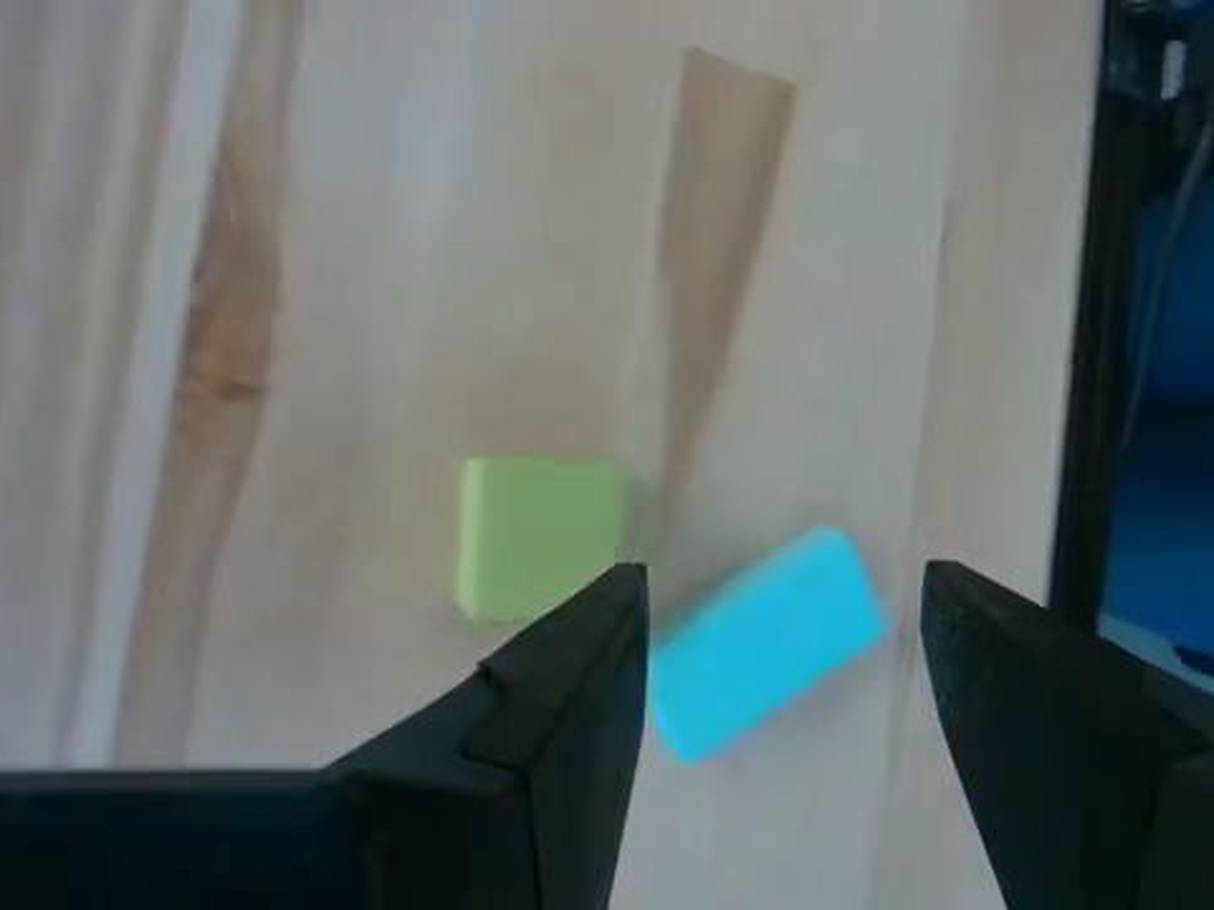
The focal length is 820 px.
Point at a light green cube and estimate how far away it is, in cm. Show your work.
Position in the image: (534, 537)
Edge pixels: (459, 539), (623, 539)
Apparent size = 623 - 459 = 164 px
Physical size ≈ 3.7 cm
Distance = focal length × physical size / apparent size = 820 × 3.7 / 164 = 18.5 cm
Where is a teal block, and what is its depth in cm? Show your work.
Position in the image: (767, 643)
Edge pixels: (717, 587), (793, 698)
Apparent size = √((793 - 717)² + (698 - 587)²) = 135 px
Physical size ≈ 3.2 cm
Distance = focal length × physical size / apparent size = 820 × 3.2 / 135 = 19.4 cm
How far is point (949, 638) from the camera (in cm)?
9.6
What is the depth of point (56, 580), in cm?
15.2
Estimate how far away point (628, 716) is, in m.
0.090
